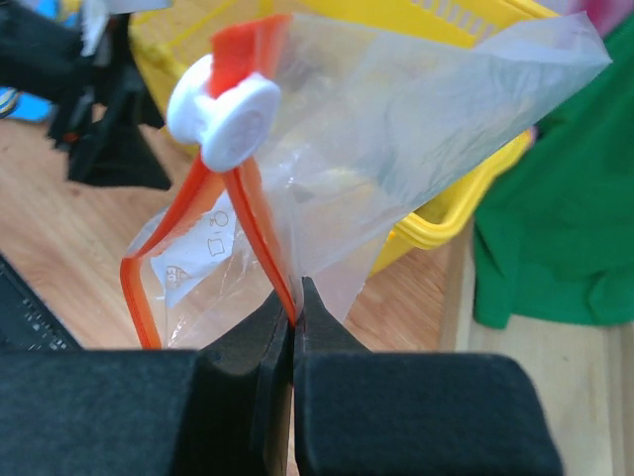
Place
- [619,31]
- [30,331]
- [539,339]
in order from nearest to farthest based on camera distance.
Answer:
[619,31] < [30,331] < [539,339]

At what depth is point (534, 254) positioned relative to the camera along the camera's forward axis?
50.7cm

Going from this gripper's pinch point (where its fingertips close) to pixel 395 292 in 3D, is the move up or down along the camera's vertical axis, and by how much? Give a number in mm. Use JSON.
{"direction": "down", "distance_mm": 56}

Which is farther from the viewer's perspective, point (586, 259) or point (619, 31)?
point (586, 259)

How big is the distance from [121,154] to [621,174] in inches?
17.93

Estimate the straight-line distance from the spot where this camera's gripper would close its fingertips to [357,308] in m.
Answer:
0.369

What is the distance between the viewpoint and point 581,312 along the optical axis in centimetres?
51.0

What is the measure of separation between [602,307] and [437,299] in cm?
21.2

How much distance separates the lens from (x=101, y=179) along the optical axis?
30.8 cm

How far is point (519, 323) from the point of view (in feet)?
1.669

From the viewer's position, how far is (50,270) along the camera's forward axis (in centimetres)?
48.9

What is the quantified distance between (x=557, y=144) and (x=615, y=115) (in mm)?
44

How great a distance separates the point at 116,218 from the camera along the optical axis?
1.719ft

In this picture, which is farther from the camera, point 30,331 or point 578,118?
point 30,331

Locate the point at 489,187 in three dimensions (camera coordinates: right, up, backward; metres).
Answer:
(0.186, 0.050, -0.406)

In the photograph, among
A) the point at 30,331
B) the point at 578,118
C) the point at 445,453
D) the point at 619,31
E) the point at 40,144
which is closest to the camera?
the point at 445,453

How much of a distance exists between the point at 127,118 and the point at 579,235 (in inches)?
19.48

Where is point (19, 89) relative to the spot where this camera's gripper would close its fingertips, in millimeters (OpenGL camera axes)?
(-197, 120, -114)

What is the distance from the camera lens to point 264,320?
98 millimetres

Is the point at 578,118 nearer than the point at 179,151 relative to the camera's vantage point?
Yes

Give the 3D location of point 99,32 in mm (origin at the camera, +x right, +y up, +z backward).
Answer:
(-142, 134, -252)

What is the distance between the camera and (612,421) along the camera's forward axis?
46.6cm

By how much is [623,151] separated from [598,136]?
38 millimetres

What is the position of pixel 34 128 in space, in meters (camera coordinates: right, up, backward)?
(-0.418, 0.160, -0.568)

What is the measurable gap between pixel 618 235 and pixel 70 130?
55.5 cm

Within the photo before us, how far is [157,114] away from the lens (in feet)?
1.255

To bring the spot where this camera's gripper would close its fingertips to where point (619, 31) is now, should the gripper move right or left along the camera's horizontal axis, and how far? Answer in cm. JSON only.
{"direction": "right", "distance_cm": 20.6}
